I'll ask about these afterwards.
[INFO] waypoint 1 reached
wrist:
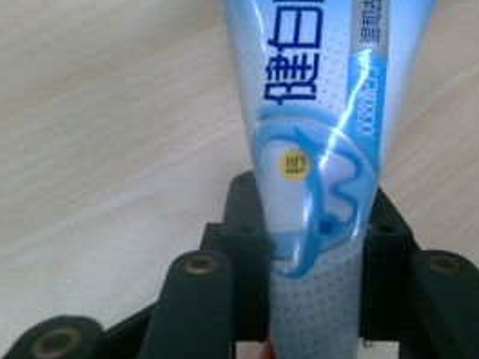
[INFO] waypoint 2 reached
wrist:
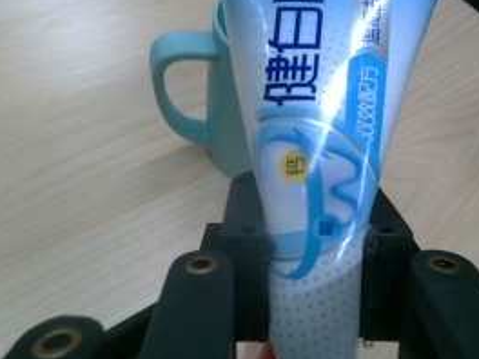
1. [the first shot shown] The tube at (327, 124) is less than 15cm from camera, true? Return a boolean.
true
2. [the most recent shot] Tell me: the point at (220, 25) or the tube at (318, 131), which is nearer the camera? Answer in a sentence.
The point at (220, 25) and the tube at (318, 131) differ in depth, and the closer of them is the tube at (318, 131).
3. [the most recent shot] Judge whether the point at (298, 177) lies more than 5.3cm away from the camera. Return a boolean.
true
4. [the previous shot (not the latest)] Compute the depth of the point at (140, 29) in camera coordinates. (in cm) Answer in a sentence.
The camera is separated from the point at (140, 29) by 19.2cm.
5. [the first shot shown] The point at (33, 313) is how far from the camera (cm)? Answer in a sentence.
The point at (33, 313) has a depth from the camera of 15.5cm.
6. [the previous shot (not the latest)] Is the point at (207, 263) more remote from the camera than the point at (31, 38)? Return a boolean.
false
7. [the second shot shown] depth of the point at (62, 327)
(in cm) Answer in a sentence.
By my estimate, the point at (62, 327) is 6.3cm from the camera.
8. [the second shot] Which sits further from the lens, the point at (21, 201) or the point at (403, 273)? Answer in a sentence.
Between the point at (21, 201) and the point at (403, 273), the one that lies farther from the camera is the point at (21, 201).
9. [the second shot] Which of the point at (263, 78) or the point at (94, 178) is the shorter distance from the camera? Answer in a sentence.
The nearer to the camera, of the point at (263, 78) and the point at (94, 178), is the point at (263, 78).
